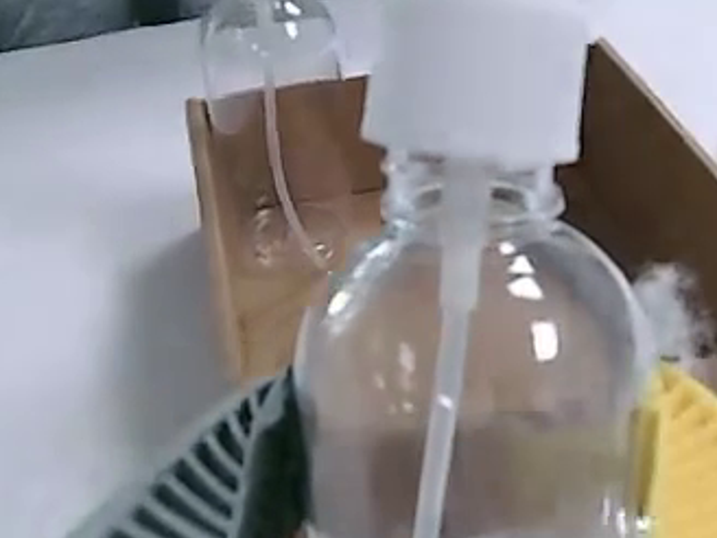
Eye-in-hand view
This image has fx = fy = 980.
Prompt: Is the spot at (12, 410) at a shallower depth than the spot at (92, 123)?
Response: Yes

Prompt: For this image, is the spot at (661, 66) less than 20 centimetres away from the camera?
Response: No

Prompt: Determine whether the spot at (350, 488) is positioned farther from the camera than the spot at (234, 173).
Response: No

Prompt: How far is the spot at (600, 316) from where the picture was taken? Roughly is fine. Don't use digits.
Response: Eleven centimetres

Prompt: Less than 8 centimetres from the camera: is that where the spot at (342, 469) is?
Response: No

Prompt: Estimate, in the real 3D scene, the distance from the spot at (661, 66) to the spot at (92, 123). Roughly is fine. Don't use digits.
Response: Twenty-seven centimetres

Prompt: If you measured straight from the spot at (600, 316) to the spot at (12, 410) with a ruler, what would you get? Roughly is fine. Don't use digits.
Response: Twenty-seven centimetres

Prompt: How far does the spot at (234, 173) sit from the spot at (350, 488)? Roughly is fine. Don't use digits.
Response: Twenty-six centimetres

